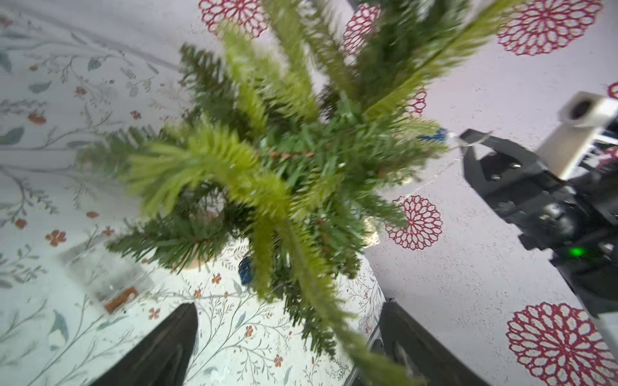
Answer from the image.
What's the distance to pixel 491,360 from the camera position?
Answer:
Approx. 60 centimeters.
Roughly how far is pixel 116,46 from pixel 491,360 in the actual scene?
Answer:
Approx. 113 centimeters.
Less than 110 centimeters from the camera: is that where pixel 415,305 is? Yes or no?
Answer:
Yes.
